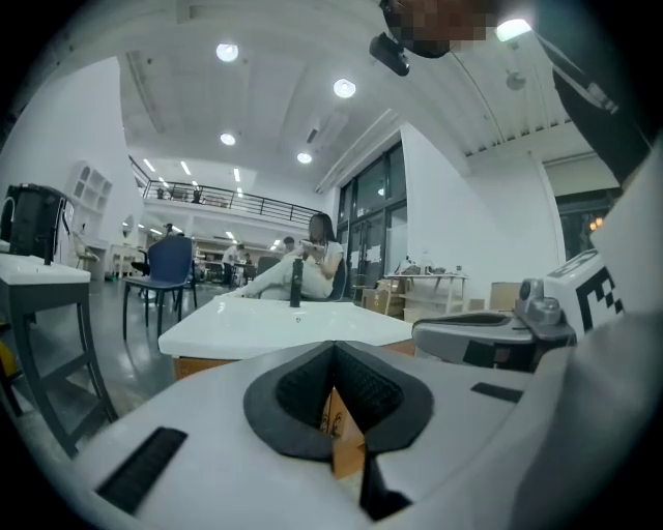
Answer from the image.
From the viewpoint of this shot, is the basin seen at column 280, row 323 under 50 cm away? Answer yes or no.
yes

I want to know how far pixel column 294, row 125 is from the camera. Give it in cm.
roughly 347 cm

What depth would a depth sensor at the camera report for pixel column 372, row 337? Give it in cm.
roughly 33 cm

